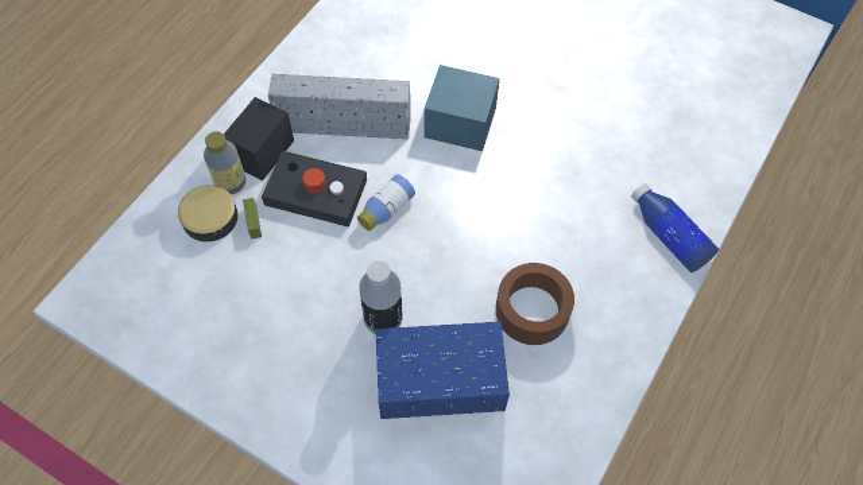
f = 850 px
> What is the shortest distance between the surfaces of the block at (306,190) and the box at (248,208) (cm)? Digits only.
1
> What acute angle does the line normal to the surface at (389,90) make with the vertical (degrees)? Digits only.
0
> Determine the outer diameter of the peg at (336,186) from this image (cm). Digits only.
2
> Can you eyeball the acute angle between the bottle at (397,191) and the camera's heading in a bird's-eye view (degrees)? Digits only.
40
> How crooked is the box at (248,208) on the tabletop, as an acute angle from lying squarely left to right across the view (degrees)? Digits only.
76
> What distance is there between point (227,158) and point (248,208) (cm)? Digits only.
8
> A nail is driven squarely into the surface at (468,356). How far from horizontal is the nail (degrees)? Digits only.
90
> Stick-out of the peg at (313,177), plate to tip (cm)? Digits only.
2
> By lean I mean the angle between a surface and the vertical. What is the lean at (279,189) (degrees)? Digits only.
90
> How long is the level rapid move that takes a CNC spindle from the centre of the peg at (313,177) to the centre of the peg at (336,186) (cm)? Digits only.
3
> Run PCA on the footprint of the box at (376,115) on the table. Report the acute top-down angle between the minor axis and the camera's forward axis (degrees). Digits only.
4
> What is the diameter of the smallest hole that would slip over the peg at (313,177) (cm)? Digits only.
3
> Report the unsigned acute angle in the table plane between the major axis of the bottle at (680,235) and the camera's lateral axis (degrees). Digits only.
56
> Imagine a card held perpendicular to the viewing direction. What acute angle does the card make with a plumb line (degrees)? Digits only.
61
